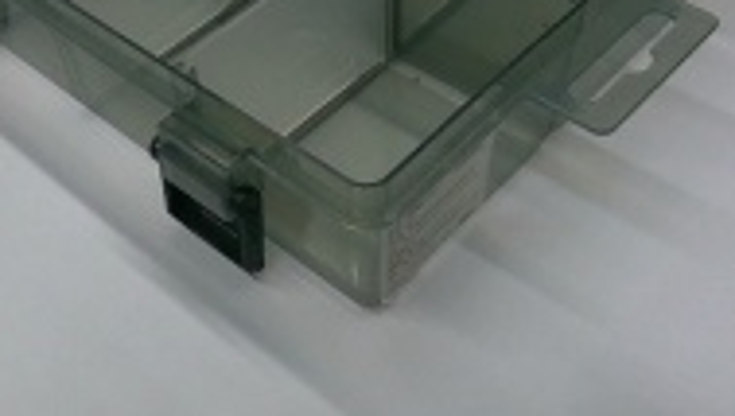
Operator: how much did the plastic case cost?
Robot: Can't tell the price from this photo.
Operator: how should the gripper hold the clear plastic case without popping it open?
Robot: Grip the side walls, avoid the latch
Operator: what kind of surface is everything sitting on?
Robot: A plain white or pale grey surface
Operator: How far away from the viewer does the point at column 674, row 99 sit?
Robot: 0.214 m
